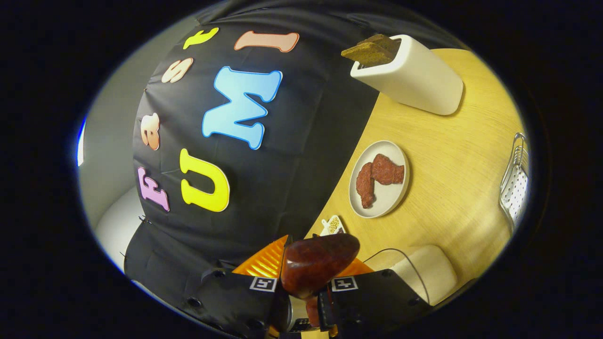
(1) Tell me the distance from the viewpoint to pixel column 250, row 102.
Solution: Somewhere near 49.9 cm.
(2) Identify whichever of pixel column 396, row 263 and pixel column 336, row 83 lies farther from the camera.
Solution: It would be pixel column 336, row 83.
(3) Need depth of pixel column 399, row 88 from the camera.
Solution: Roughly 19.2 cm from the viewpoint.
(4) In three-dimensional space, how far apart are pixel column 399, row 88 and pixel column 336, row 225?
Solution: 47.8 cm or so.
